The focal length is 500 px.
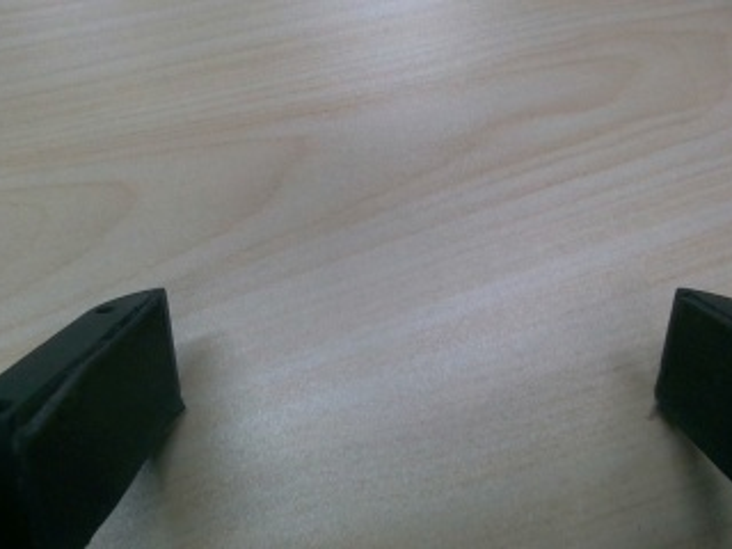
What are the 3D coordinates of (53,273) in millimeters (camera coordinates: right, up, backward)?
(-81, 0, -128)

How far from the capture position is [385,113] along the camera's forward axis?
0.502ft

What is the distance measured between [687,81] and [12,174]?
210mm

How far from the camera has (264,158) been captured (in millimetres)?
145

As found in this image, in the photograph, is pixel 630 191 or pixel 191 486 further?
pixel 630 191

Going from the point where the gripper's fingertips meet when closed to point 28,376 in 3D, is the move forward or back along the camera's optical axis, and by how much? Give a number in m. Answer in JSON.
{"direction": "back", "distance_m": 0.050}

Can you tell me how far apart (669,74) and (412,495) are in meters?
0.155

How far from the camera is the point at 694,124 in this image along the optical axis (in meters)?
0.153

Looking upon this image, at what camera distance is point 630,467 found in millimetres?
110

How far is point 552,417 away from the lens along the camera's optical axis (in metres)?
0.115

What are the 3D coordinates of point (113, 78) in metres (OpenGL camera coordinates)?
(-0.081, 0.062, -0.157)

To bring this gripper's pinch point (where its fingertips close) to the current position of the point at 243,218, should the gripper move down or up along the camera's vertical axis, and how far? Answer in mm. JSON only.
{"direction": "up", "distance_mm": 23}

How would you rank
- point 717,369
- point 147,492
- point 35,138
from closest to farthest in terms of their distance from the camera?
point 717,369 → point 147,492 → point 35,138

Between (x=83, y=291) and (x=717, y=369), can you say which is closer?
(x=717, y=369)

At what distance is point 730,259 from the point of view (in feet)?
0.436

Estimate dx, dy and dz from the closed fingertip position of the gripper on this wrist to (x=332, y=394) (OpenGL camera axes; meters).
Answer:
(-0.017, -0.021, -0.003)

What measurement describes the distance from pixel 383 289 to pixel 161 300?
2.26 inches

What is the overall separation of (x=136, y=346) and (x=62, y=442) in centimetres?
1.9

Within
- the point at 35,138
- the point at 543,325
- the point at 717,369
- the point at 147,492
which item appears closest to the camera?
the point at 717,369

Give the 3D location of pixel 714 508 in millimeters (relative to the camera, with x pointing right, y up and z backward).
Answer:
(71, -48, -100)

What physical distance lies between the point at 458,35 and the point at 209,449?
0.489 ft

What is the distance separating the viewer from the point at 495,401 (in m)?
0.116

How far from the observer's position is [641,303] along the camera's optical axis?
127 mm

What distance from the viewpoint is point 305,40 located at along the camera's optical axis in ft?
0.545

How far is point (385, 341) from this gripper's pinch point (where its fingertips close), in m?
0.013

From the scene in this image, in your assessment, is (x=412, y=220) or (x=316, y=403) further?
(x=412, y=220)
